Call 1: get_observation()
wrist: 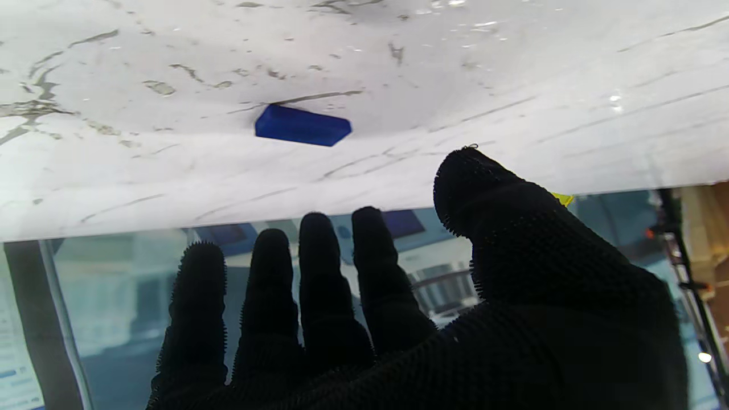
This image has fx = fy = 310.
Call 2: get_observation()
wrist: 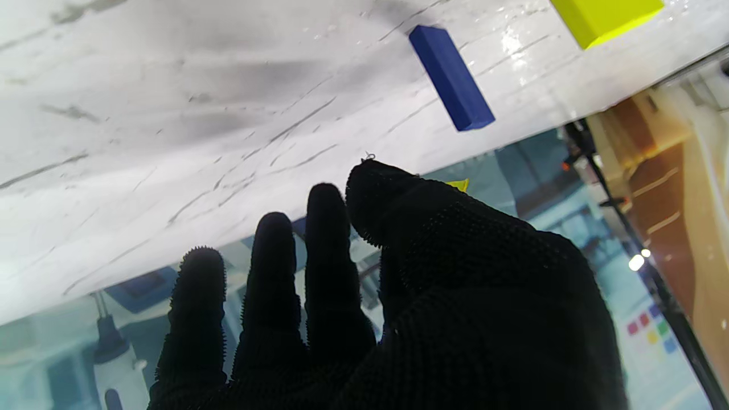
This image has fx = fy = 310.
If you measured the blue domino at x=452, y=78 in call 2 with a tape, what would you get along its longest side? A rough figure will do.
0.04 m or so.
